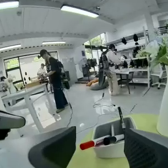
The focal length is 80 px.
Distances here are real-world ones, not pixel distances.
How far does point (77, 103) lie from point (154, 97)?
1977mm

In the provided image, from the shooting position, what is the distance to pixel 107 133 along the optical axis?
0.252 meters

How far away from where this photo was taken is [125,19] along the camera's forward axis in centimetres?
265.9

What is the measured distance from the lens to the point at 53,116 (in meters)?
1.820

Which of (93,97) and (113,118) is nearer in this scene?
(113,118)

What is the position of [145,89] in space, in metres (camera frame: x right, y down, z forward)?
(1.832, 0.151, 2.098)

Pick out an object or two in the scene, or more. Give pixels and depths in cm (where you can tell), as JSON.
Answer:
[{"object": "black marker", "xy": [113, 139], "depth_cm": 15.8}, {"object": "thin black pen", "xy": [121, 115]}]

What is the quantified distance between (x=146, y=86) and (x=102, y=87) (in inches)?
63.16

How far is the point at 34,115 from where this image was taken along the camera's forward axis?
1.212 m

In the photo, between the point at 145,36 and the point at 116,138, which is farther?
the point at 145,36

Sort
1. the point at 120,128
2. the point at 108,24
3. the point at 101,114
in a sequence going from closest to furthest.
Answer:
1. the point at 120,128
2. the point at 101,114
3. the point at 108,24

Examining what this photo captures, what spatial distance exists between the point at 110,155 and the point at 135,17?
3971 mm

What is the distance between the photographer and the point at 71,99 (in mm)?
2708

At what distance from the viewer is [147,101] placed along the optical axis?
4.787ft

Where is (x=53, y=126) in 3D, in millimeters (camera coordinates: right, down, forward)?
(-590, 783, 1454)

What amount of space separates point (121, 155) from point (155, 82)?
3.131 meters

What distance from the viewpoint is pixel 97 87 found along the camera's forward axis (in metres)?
3.155

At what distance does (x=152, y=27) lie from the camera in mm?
1970
